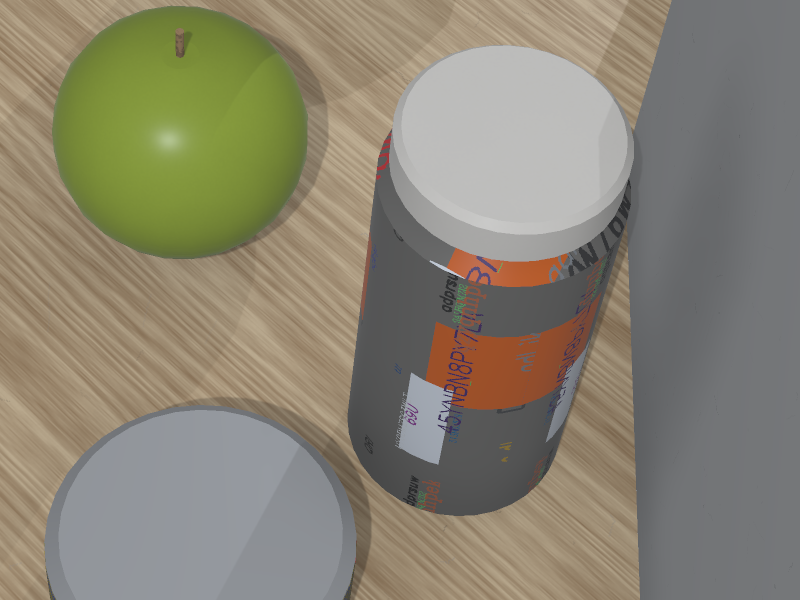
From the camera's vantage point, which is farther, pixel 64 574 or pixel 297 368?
pixel 297 368

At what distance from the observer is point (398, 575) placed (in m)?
0.557

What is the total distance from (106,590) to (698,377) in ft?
0.546

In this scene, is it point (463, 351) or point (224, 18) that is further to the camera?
point (224, 18)

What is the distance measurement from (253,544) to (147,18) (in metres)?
0.167

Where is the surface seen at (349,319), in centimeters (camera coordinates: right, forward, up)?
(-1.6, 60.6, -0.6)

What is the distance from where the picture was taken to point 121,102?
0.561 metres

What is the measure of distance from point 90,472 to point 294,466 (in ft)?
0.185

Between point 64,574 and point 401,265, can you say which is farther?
point 64,574

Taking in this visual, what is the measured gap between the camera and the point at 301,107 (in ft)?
1.927

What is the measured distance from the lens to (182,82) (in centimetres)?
56.1

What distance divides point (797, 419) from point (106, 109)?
0.248m

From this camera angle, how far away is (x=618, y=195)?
462 millimetres

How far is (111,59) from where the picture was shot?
568 mm

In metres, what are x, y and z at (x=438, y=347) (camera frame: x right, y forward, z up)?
(0.010, 0.493, -0.012)

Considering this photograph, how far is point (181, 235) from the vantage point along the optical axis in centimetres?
57.4

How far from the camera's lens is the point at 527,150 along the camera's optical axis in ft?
1.521
